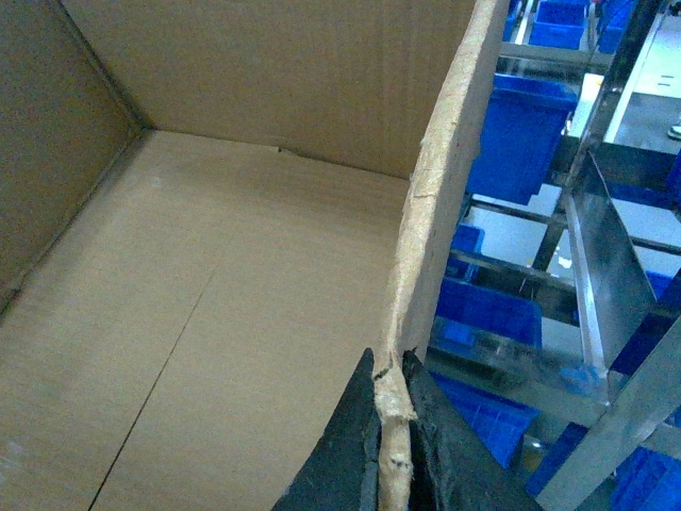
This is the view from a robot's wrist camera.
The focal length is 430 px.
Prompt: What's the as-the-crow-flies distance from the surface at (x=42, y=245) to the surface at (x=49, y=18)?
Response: Approx. 160 millimetres.

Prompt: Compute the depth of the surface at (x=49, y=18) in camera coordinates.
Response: Approx. 292 millimetres.

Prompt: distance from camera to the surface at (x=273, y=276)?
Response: Approx. 302 millimetres.

